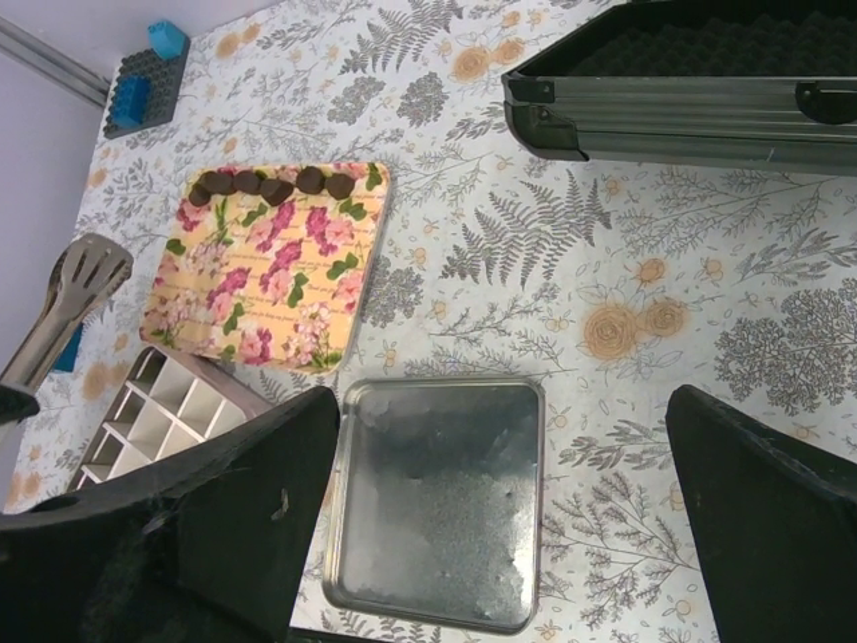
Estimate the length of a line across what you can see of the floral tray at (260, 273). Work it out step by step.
Actual span ≈ 21.5 cm
Edge pixels: (239, 362), (287, 167)
Span in pixels = sqrt((287 - 239)^2 + (362 - 167)^2) = 201 px
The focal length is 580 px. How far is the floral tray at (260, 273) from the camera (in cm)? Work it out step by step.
Distance = focal length * actual span / span in pixels = 580 * 21.5 / 201 = 62.0 cm
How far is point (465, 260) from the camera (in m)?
0.513
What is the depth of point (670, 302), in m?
0.431
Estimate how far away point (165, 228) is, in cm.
69.9
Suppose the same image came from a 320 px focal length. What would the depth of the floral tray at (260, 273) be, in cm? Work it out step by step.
Distance = focal length * actual span / span in pixels = 320 * 21.5 / 201 = 34.2 cm
